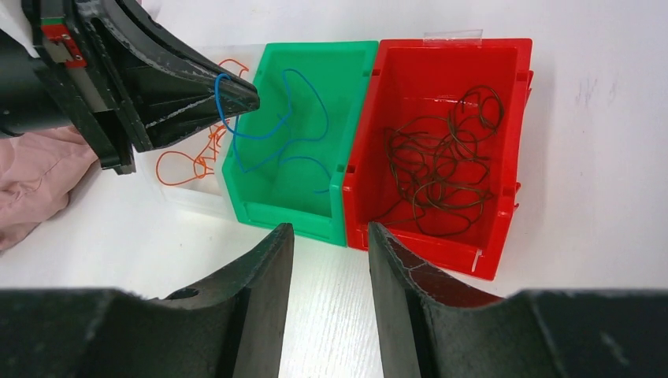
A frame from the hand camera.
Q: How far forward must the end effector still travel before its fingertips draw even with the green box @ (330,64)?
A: 225 millimetres
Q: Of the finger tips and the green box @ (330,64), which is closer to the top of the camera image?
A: the green box @ (330,64)
